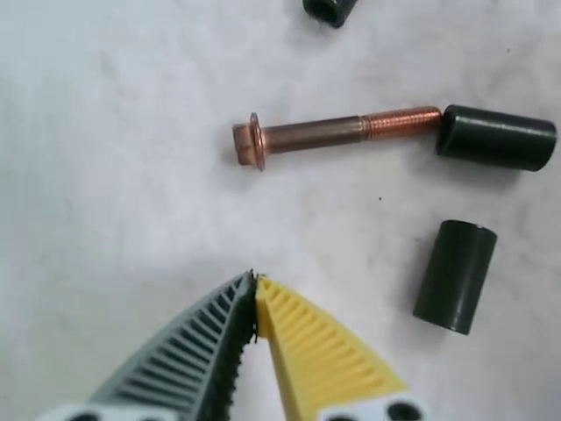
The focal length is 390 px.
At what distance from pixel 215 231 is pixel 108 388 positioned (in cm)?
7.2

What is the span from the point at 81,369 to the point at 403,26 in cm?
17.6

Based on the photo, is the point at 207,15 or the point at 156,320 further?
the point at 207,15

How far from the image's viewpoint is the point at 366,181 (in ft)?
0.479

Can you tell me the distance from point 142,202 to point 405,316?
4.11 inches

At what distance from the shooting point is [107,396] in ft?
0.263

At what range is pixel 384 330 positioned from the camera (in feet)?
0.445

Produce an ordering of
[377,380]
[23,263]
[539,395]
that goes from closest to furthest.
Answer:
[377,380]
[539,395]
[23,263]

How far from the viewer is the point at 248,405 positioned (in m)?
0.134

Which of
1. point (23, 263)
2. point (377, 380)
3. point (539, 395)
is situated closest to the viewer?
point (377, 380)

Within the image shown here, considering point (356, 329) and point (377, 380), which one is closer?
point (377, 380)

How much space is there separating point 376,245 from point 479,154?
4.6cm

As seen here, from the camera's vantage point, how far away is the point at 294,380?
0.278 feet

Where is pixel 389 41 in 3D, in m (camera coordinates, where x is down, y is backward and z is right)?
(-0.067, -0.156, 0.042)

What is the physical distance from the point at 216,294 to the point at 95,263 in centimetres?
6.0

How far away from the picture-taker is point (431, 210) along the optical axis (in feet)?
0.467

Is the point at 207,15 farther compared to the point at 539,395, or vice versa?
the point at 207,15

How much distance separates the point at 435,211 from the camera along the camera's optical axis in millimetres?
142

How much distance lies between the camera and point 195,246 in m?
0.146

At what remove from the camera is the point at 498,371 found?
131 millimetres

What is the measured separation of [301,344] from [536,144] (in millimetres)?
102

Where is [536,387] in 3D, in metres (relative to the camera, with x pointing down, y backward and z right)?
(0.058, -0.129, 0.084)

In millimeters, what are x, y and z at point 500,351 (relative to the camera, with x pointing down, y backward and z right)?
(47, -132, 73)
